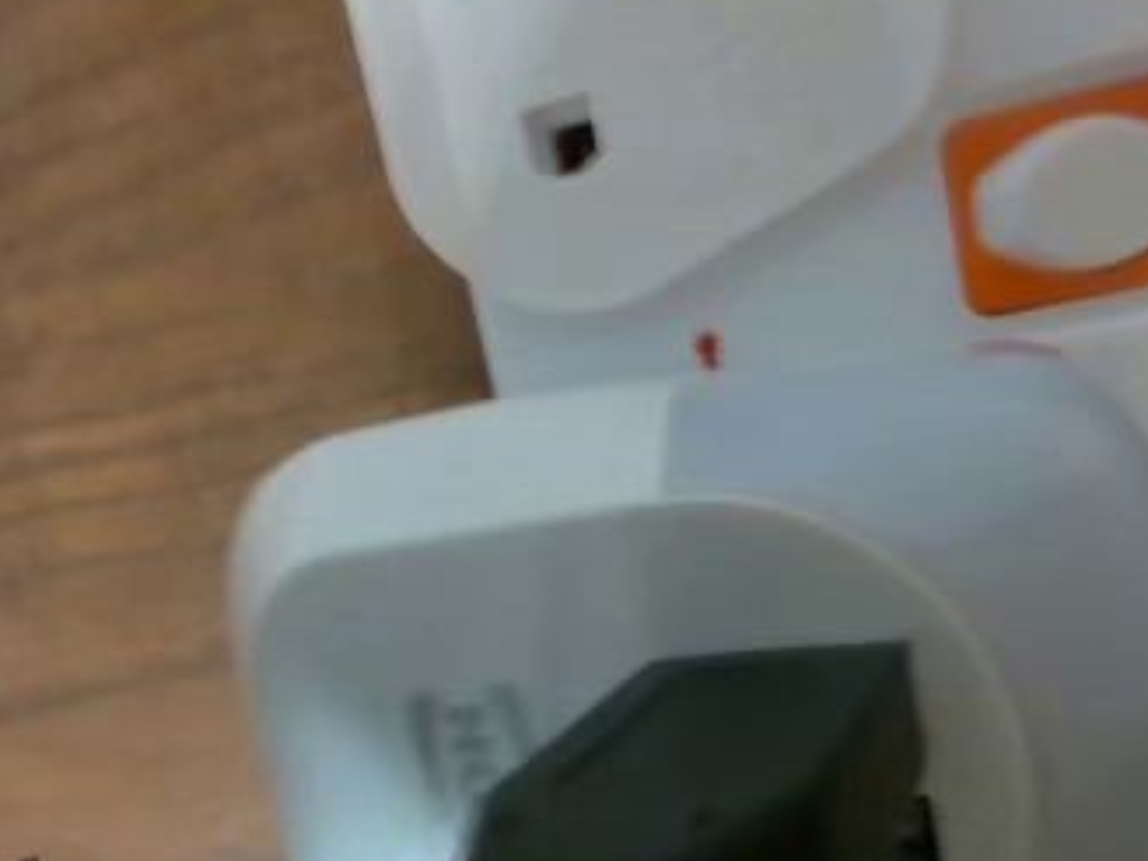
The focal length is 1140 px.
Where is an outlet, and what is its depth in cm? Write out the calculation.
Location: (656, 54)
Endpoints: (372, 103), (929, 103)
Span in pixels = 929 - 372 = 557 px
Actual span: about 4.6 cm
Depth = focal length * actual span / span in pixels = 1140 * 4.6 / 557 = 9.4 cm
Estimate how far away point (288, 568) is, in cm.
7.8
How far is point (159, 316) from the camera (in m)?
0.146
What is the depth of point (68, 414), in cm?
15.4
